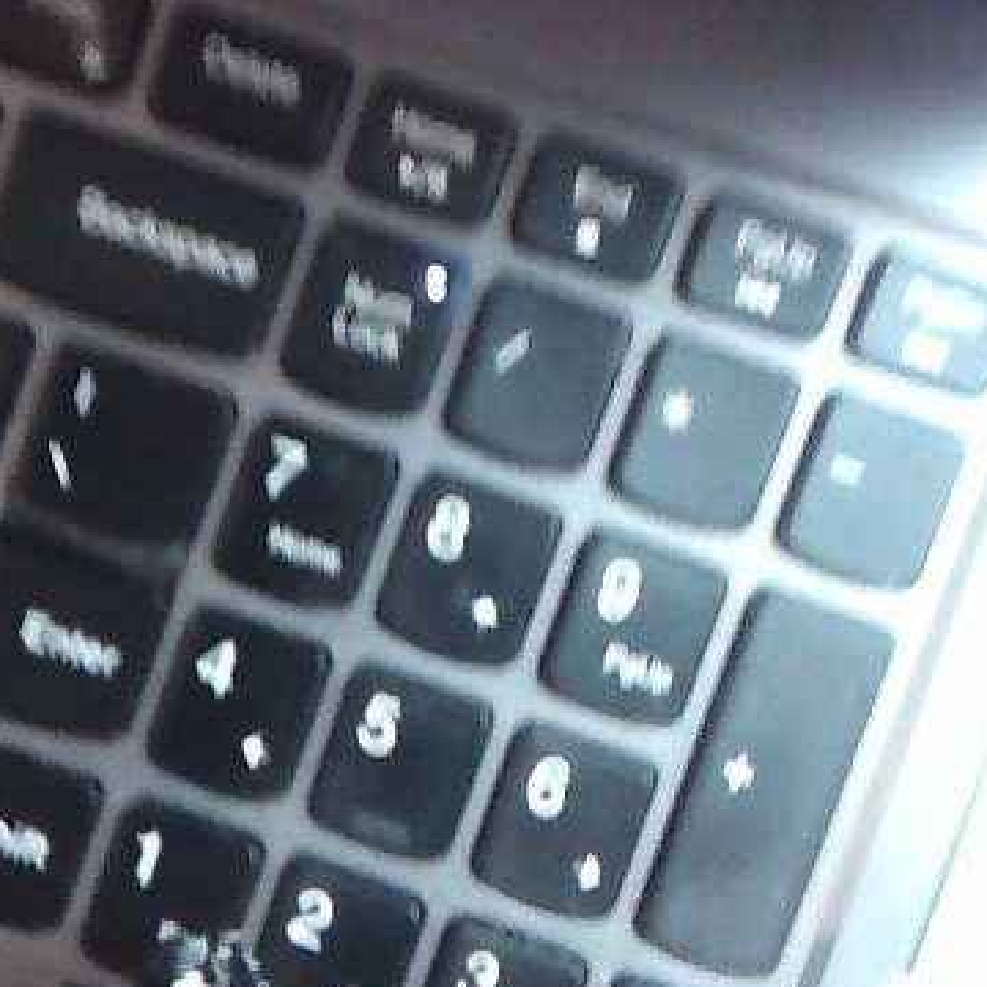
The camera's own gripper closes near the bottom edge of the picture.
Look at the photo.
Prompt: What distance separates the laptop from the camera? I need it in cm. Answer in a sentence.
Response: The z-distance from the camera to the laptop is 11.2 cm.

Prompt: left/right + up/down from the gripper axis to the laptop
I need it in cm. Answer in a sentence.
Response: Lining up the fingers on the laptop means moving them 0.5 cm right and 3.0 cm up.

